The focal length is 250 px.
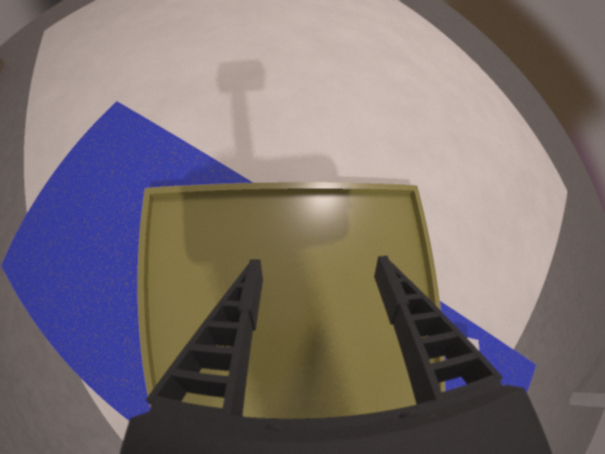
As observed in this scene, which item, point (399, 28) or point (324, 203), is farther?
point (399, 28)

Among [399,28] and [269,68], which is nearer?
[269,68]

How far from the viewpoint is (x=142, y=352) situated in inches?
5.62

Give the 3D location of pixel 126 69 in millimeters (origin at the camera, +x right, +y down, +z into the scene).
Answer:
(-229, -205, 226)

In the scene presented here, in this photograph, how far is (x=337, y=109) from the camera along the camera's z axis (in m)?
0.255

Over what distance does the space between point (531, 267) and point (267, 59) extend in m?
0.457

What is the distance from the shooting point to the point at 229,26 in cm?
27.7

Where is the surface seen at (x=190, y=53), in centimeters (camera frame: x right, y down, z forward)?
(-14.4, -22.3, 24.8)

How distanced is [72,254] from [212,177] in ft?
0.500

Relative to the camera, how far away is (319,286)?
0.191 metres

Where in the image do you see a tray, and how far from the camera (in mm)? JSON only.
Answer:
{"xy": [306, 288], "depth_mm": 189}

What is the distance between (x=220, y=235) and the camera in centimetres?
18.9

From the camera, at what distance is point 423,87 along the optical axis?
0.307 metres

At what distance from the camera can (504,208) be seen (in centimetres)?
26.9

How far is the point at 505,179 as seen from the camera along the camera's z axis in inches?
11.35

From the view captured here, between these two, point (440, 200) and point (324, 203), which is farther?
point (440, 200)

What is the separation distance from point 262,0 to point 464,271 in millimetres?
523

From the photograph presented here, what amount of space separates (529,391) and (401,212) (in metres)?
1.720
